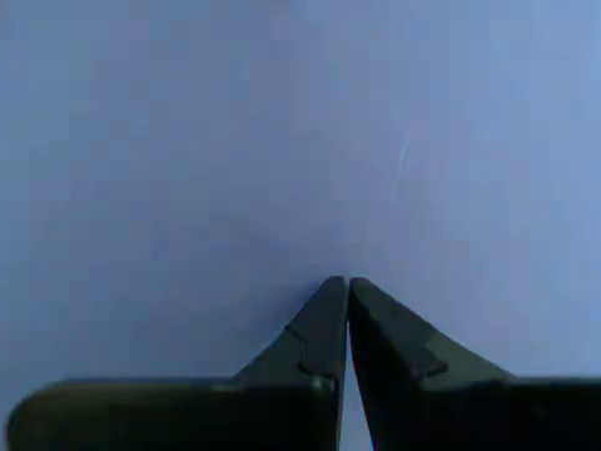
Would you say pixel 243,211 sits under 0.05 m away from the camera? (yes/no)
Answer:
No.
Farther one, pixel 61,120 or pixel 463,79? Answer in a sentence.
Answer:
In this photo, of pixel 61,120 and pixel 463,79, the more distant one is pixel 463,79.
distance from camera to pixel 66,242? Use m. No need to be exact. Answer in a sentence.
Answer:
Relative to the camera, pixel 66,242 sits at a depth of 0.09 m.
depth from camera for pixel 381,420
Use m. No need to be exact. Tell me briefly.
Answer:
The z-distance from the camera to pixel 381,420 is 0.07 m.
How far from the camera would you say pixel 415,320 is? Use m. No need to be exact. Answer in a sentence.
Answer:
As far as I can tell, pixel 415,320 is 0.08 m from the camera.
What depth would a depth sensor at the camera report for pixel 483,83? Use m. No need to be exact. Tell me briefly.
Answer:
Pixel 483,83 lies at roughly 0.11 m from the camera.
